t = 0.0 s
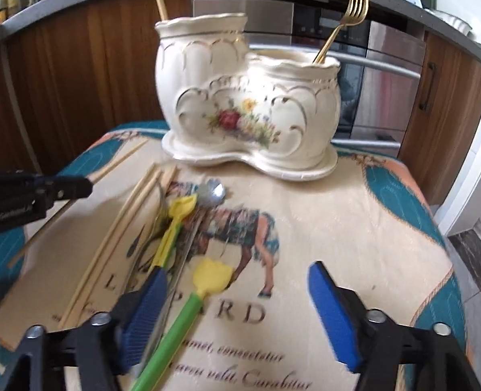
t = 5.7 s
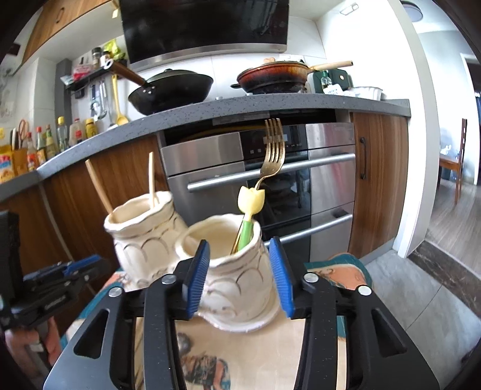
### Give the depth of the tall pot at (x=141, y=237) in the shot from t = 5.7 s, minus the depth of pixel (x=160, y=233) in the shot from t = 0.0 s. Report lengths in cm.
-3.8

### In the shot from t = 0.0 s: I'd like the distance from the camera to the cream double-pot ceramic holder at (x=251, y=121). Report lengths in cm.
19.9

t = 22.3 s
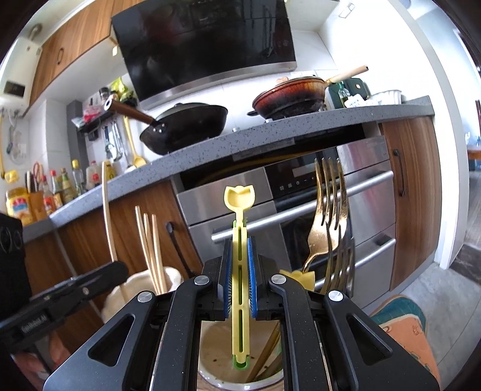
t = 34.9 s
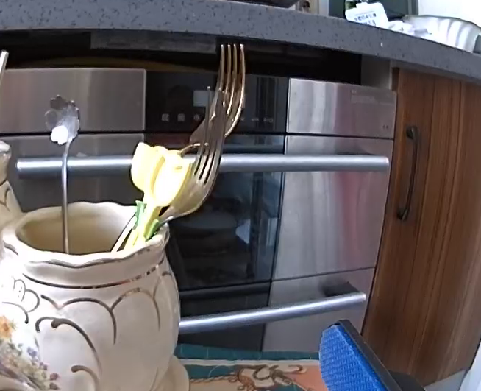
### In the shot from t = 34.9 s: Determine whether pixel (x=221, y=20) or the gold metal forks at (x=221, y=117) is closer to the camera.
gold metal forks at (x=221, y=117)

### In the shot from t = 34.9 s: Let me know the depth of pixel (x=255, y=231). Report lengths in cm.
62.0

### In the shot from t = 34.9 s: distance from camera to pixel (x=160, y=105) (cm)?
52.4

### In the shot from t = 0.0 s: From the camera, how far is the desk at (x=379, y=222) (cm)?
19.6

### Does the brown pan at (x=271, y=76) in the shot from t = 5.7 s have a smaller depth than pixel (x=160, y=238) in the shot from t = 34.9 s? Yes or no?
no

